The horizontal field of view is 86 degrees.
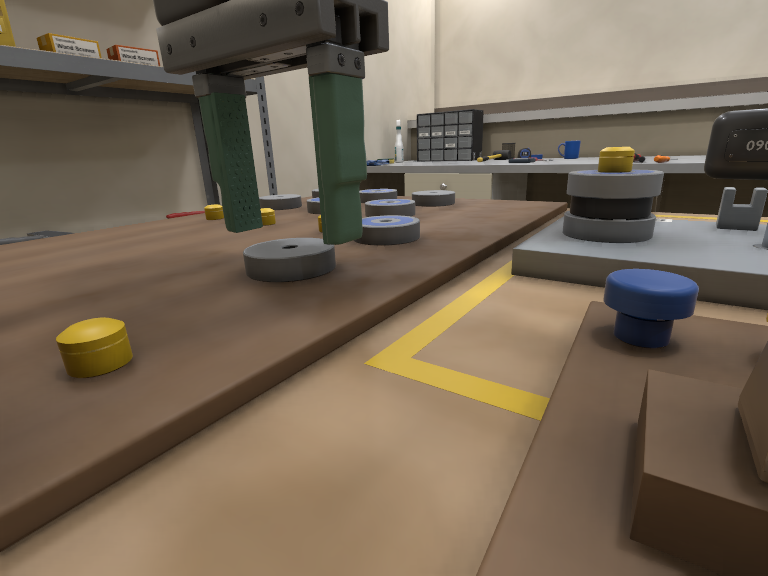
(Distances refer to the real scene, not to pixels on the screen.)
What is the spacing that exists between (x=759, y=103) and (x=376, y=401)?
267.7 centimetres

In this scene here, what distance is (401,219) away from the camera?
30.3 centimetres

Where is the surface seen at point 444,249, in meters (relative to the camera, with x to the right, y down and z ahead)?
(0.039, -0.025, 0.265)

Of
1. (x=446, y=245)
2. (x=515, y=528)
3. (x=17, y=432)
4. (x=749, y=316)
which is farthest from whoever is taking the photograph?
(x=446, y=245)

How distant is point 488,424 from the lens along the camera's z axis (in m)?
0.112

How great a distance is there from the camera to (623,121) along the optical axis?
2281 millimetres

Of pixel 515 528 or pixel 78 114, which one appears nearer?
pixel 515 528

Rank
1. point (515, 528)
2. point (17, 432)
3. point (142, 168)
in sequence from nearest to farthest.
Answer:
point (515, 528)
point (17, 432)
point (142, 168)

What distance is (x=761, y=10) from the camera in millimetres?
2116

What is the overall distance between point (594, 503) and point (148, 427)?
0.100 meters

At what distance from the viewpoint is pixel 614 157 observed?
0.236 metres

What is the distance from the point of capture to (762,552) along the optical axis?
0.058 metres

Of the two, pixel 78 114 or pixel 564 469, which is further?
pixel 78 114

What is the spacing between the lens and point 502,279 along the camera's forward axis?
231 millimetres

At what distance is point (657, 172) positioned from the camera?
0.752 feet

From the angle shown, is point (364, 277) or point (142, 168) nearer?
point (364, 277)

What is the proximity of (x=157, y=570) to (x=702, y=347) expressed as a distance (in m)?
0.156

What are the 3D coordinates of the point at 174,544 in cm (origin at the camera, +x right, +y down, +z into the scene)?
(-4.1, 5.0, 8.1)

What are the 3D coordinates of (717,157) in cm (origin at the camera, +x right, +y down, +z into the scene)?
(46.2, -18.1, 56.9)

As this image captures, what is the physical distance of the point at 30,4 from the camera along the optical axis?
1236 millimetres

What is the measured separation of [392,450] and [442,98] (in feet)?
11.419

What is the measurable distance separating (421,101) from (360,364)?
3289mm

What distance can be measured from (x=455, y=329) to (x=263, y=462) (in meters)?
0.095
